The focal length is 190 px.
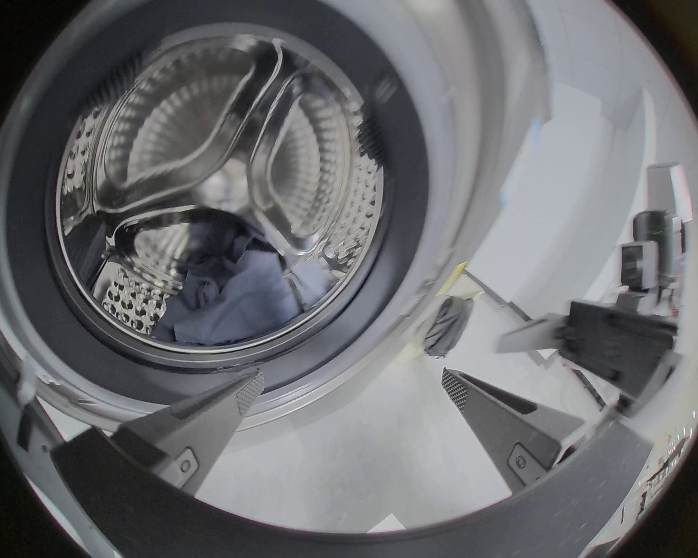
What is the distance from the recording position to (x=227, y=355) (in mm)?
203

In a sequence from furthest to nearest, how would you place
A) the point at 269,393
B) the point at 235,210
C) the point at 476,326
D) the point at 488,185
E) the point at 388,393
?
the point at 476,326, the point at 388,393, the point at 235,210, the point at 269,393, the point at 488,185

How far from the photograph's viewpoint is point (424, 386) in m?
0.64

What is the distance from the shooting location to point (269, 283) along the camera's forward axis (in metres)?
0.31

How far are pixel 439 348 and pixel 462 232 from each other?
18.86 inches

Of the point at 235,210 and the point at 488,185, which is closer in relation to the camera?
the point at 488,185

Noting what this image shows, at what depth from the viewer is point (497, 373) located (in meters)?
0.84

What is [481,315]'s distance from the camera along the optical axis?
55.30 inches

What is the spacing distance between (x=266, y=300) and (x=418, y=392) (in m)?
0.64

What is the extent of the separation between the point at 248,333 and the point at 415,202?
10.87 inches

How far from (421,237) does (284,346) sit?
210 millimetres

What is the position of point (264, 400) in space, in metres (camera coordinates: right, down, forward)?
(-0.095, 0.139, 0.182)

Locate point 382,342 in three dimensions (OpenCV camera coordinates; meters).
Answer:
(0.048, 0.091, 0.259)

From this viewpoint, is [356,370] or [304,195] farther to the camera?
[304,195]

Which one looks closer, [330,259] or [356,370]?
[356,370]

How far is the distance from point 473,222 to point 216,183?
0.38 m

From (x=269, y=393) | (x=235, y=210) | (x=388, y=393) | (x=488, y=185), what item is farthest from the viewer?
(x=388, y=393)

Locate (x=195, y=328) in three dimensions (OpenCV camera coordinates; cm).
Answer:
(-20.5, 6.7, 20.7)

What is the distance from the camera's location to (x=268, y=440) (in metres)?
0.34

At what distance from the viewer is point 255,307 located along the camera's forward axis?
274 millimetres

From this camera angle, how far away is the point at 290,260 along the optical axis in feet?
1.43

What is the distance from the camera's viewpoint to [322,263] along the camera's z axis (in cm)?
45.2

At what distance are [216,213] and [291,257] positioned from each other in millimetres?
191
